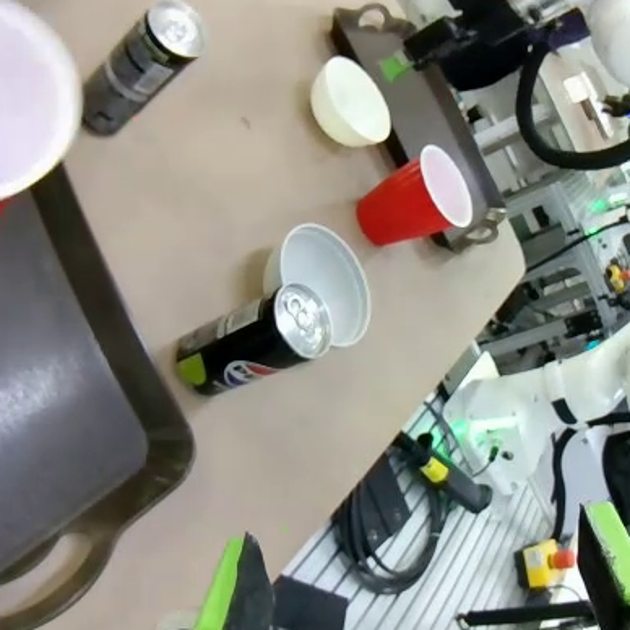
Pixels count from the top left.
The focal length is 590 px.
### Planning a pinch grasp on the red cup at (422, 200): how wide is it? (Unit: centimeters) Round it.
8 centimeters.

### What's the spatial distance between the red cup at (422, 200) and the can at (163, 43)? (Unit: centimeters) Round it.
32 centimeters.

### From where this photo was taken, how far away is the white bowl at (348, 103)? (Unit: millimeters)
646 millimeters.

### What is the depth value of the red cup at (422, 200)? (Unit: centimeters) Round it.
60 centimeters.

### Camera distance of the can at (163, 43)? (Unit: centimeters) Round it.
34 centimeters.

